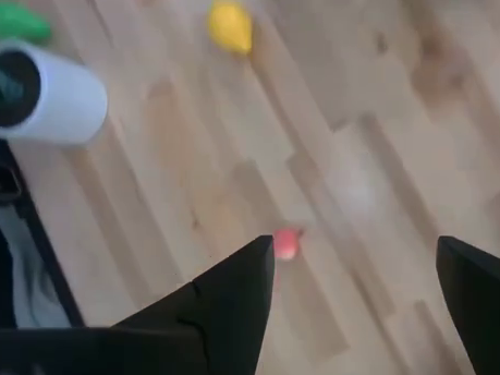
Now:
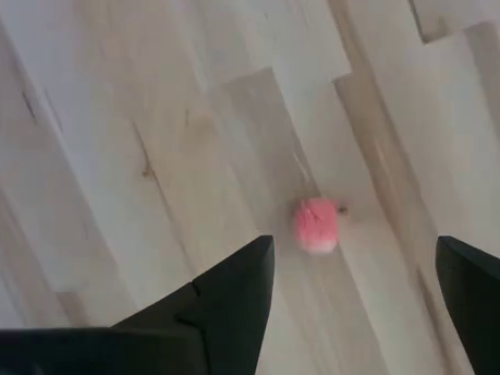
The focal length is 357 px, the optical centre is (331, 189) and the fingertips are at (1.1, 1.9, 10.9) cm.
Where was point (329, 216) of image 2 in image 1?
[293, 237]
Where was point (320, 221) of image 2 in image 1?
[286, 240]
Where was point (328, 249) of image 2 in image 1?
[291, 255]
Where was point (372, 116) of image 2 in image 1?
[309, 176]
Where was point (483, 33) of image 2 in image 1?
[367, 121]
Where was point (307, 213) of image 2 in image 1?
[280, 237]
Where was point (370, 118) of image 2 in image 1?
[308, 177]
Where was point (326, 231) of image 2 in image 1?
[289, 245]
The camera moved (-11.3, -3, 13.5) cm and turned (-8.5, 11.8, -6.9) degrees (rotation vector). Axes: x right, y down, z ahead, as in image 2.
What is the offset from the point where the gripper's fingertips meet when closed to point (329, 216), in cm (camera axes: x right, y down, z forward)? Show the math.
In image 1: (293, 237)
Lens distortion: small
Corrected for the turn = (293, 237) rotated by (8.5, -11.8, 6.9) degrees = (214, 175)
Disparity in x = 214 - 329 = -115 px
Pixels from centre = 214 - 331 = -117 px
Depth = (focal length * move right - pixels from centre * move ahead) / disparity = (357 * (-11.3) - (-117) * 13.5) / (-115) = (-4034.1 - (-1579.5)) / (-115) = -2454.6 / (-115) = 21.3 cm
Right of the camera = (x - centre x) * depth / focal length = (329 - 331) * 21.3 / 357 = -0.1 cm
Down from the camera = (y - centre y) * depth / focal length = (216 - 189) * 21.3 / 357 = 1.6 cm
Offset = (right, down, depth) - fingertips = (-0.1, 1.6, 21.3) - (1.1, 1.9, 10.9) = (-1.2, -0.3, 10.4) cm
Between the fingers? no
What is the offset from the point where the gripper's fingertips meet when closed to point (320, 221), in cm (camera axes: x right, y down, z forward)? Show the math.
In image 1: (286, 240)
Lens distortion: small
Corrected for the turn = (286, 240) rotated by (8.5, -11.8, 6.9) degrees = (206, 177)
Disparity in x = 206 - 320 = -114 px
Pixels from centre = 206 - 331 = -125 px
Depth = (focal length * move right - pixels from centre * move ahead) / disparity = (357 * (-11.3) - (-125) * 13.5) / (-114) = (-4034.1 - (-1687.5)) / (-114) = -2346.6 / (-114) = 20.6 cm
Right of the camera = (x - centre x) * depth / focal length = (320 - 331) * 20.6 / 357 = -0.6 cm
Down from the camera = (y - centre y) * depth / focal length = (221 - 189) * 20.6 / 357 = 1.8 cm
Offset = (right, down, depth) - fingertips = (-0.6, 1.8, 20.6) - (1.1, 1.9, 10.9) = (-1.7, -0.1, 9.7) cm
Between the fingers? no
